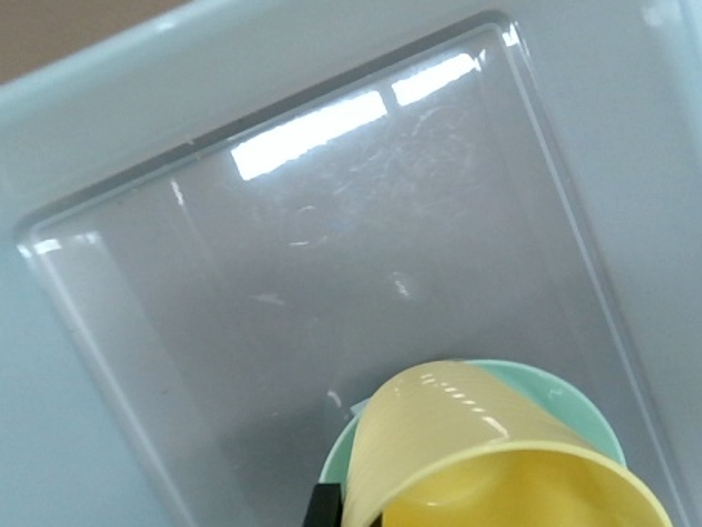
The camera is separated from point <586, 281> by 0.26 metres.
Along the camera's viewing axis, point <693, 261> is 0.26 metres out.
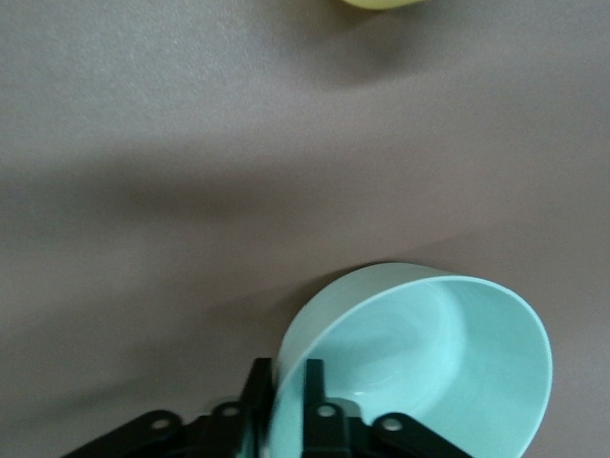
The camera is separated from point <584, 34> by 0.17 metres.
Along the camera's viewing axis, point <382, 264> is 0.17 metres out.
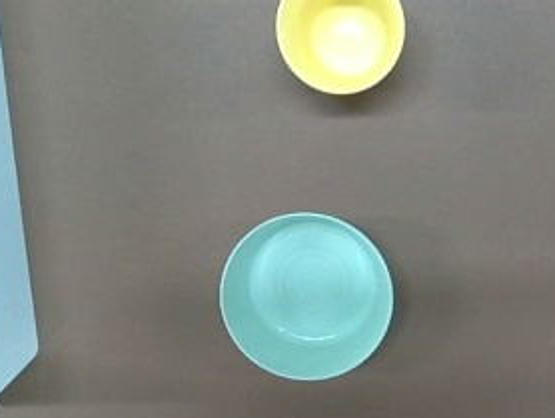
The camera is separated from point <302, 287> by 0.59 metres.
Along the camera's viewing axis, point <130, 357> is 0.62 metres out.
